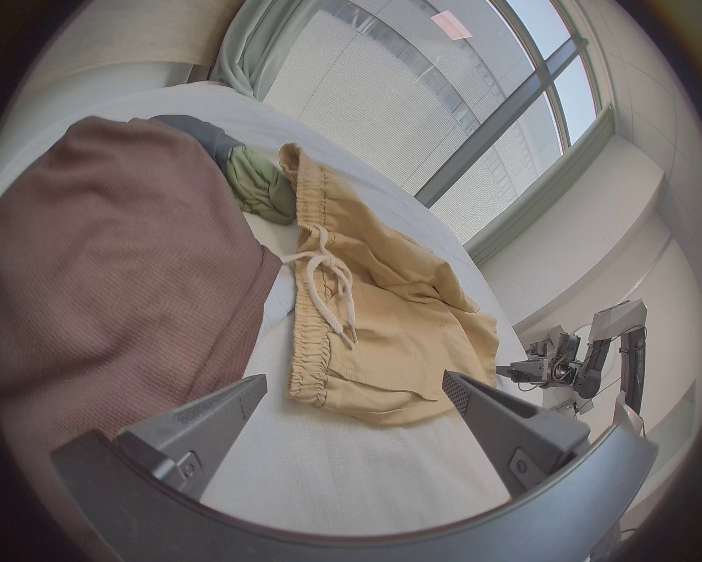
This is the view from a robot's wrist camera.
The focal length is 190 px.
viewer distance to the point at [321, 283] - 187 millimeters.
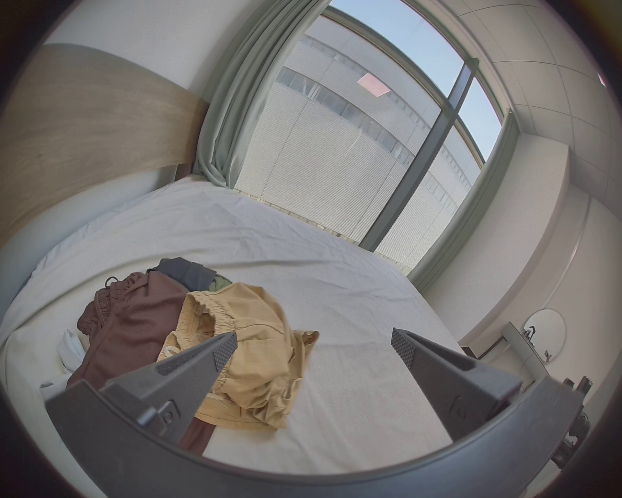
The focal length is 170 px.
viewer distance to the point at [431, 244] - 1710 millimeters.
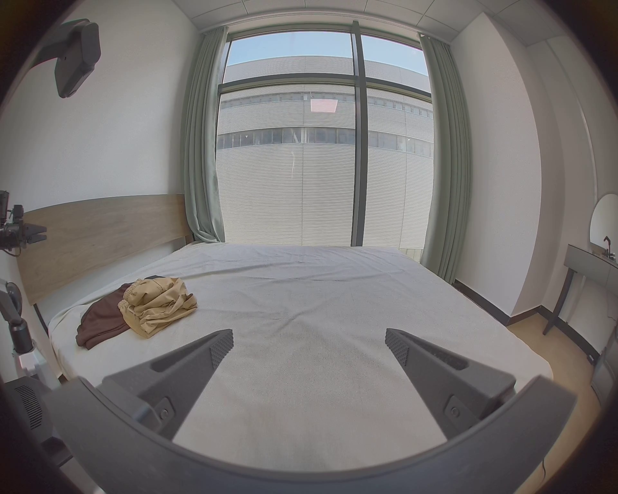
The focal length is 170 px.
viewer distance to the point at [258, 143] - 1395 millimeters.
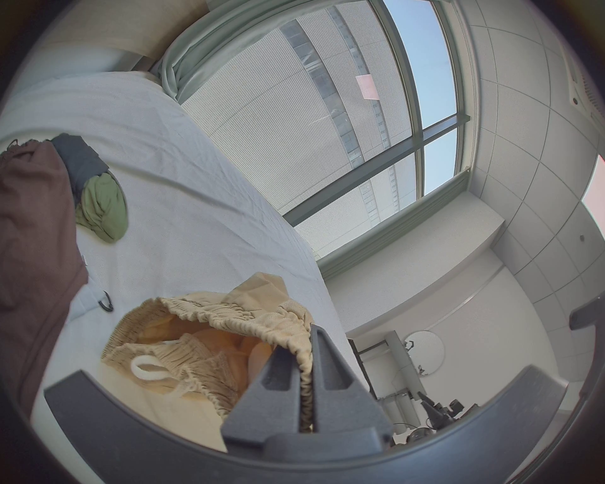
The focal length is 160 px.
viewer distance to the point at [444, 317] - 1856 millimeters.
